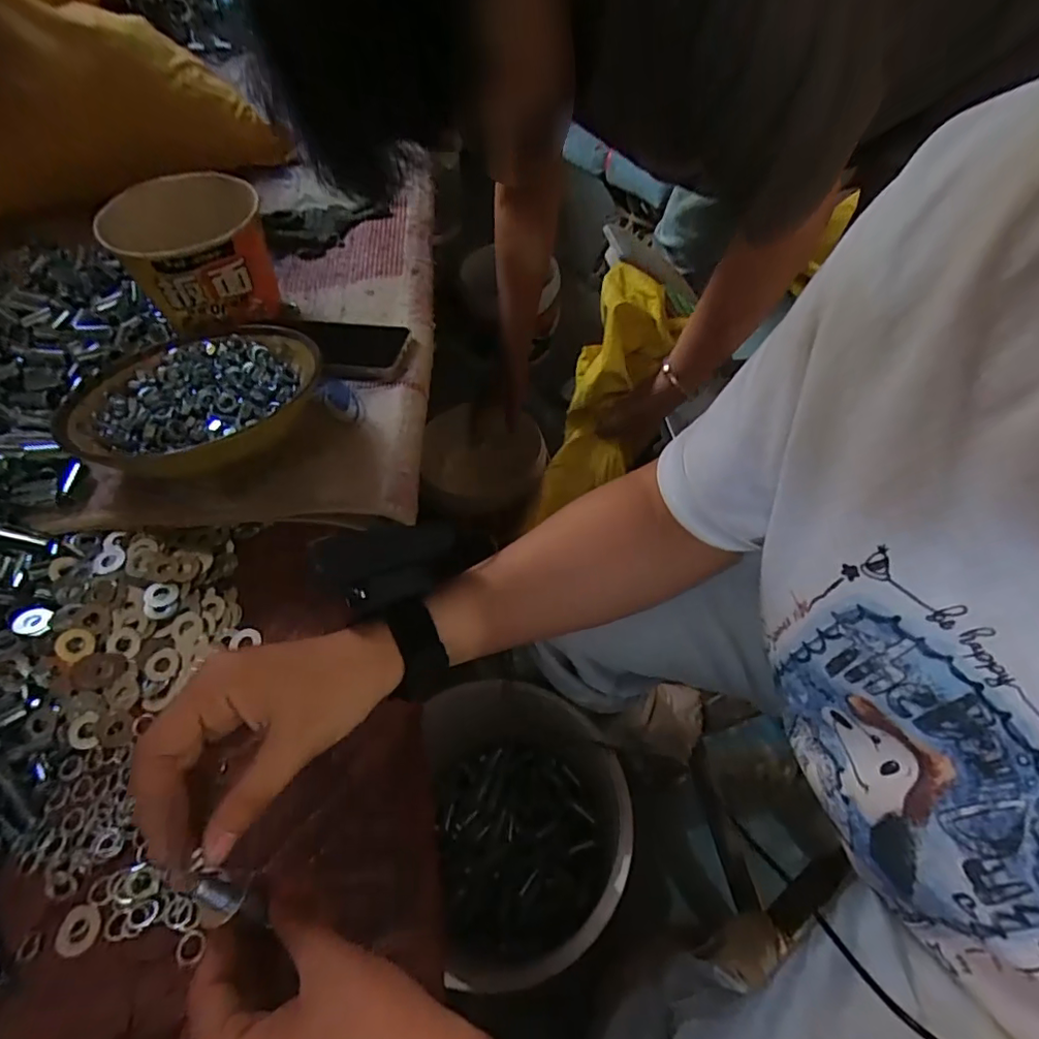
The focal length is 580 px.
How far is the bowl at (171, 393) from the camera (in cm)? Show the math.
Endpoints: (55, 433), (318, 379)
True size ≈ 22.3 cm
Size in pixels = √((318 − 55)² + (433 − 379)²) = 268 px
Distance = focal length × true size ÷ size in pixels = 580 × 22.3 ÷ 268 = 48.3 cm
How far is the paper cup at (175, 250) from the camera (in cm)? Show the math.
Endpoints: (96, 239), (259, 200)
True size ≈ 16.8 cm
Size in pixels = √((259 − 96)² + (239 − 200)²) = 168 px
Distance = focal length × true size ÷ size in pixels = 580 × 16.8 ÷ 168 = 58.0 cm
